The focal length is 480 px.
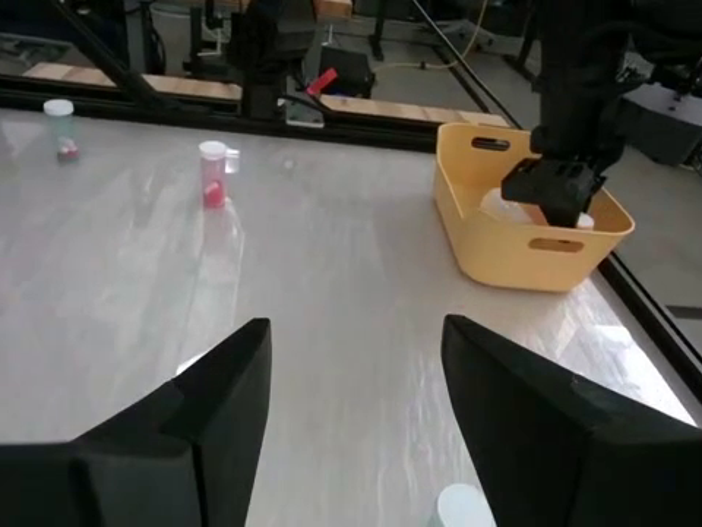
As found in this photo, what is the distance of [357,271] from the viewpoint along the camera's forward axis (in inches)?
17.01

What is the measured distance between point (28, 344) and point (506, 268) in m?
0.377

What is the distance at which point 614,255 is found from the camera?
1.622ft

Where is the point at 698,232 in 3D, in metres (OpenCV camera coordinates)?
(1.675, -0.152, 2.383)

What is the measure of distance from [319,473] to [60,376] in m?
0.178

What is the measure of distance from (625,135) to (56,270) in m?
0.451

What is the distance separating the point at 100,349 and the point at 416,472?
22.4 cm

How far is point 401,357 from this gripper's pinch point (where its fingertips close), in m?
0.257

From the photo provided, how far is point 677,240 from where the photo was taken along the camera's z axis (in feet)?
7.506

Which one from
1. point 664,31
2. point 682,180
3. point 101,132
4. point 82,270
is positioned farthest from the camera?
point 682,180

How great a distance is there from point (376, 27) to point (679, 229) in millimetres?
2733

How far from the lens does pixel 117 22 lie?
1.449 metres

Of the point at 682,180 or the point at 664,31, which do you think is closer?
the point at 664,31

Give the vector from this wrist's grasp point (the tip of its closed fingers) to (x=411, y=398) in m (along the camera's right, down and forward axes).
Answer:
(0.038, 0.075, 0.222)

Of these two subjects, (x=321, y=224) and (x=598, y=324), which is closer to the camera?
(x=598, y=324)

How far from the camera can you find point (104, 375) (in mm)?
303

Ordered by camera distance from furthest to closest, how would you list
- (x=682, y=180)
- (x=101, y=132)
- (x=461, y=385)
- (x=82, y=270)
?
1. (x=682, y=180)
2. (x=101, y=132)
3. (x=82, y=270)
4. (x=461, y=385)

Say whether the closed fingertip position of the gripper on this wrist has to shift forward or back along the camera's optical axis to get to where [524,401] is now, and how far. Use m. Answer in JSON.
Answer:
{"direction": "back", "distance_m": 0.032}

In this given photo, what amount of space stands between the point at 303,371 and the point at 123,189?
0.289 meters

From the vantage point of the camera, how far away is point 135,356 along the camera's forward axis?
12.55 inches

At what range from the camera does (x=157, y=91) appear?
60.9 centimetres

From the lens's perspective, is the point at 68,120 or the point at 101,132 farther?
the point at 101,132

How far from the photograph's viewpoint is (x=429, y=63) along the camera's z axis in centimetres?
369.4

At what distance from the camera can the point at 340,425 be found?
1.005ft

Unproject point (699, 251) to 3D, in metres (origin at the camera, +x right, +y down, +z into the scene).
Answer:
(1.573, -0.057, 2.231)

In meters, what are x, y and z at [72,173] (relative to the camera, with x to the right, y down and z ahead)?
(-0.295, -0.095, 0.483)

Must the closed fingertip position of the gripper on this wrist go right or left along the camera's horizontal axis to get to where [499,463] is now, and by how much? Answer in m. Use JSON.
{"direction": "right", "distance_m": 0.022}
